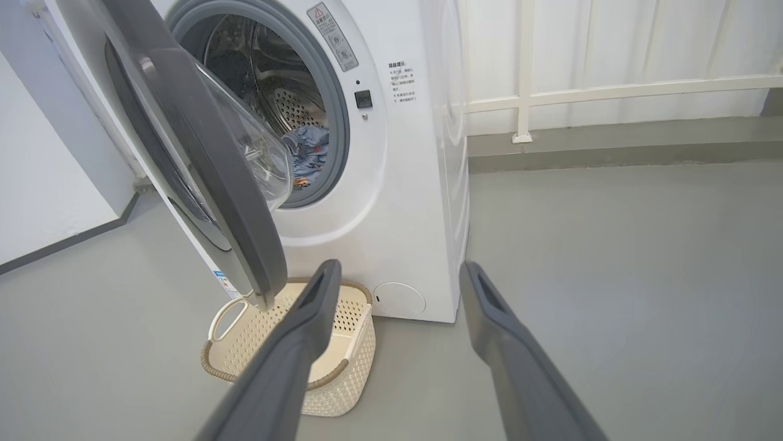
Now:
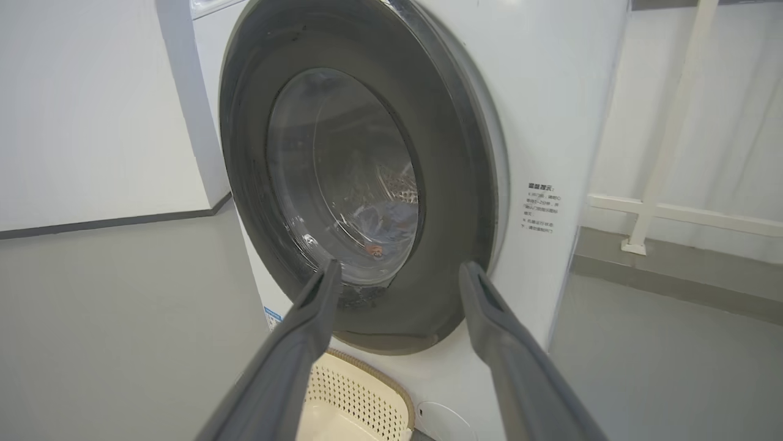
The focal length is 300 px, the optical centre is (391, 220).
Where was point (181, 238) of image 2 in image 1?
[103, 254]
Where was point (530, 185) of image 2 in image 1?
[389, 65]
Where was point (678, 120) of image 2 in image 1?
[530, 18]
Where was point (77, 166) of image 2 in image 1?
out of view
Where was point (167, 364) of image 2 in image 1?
[137, 356]
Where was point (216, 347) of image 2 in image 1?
[180, 327]
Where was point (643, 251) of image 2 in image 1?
[530, 138]
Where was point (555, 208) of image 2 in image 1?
[412, 78]
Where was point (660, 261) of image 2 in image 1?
[544, 142]
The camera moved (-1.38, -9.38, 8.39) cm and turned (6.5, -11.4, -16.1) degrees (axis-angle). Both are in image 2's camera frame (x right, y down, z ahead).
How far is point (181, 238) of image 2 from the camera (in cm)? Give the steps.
Same point in image 1: (103, 254)
Lens distortion: too large to triangulate
Depth by eye ≈ 132.5 cm
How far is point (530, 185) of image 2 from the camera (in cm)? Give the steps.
Same point in image 1: (389, 65)
Lens distortion: small
Corrected for the turn = (389, 65) rotated by (-6.5, 11.4, 16.1) degrees = (485, 115)
Shift in y = 115 - 185 = -70 px
Pixels from centre = 115 - 220 = -105 px
Depth = (focal length × move down - pixels from centre × move ahead) / shift = (300 × (-9.38) - (-105) × 8.39) / (-70) = (-2814 - (-880.95)) / (-70) = -1933.05 / (-70) = 27.6 cm
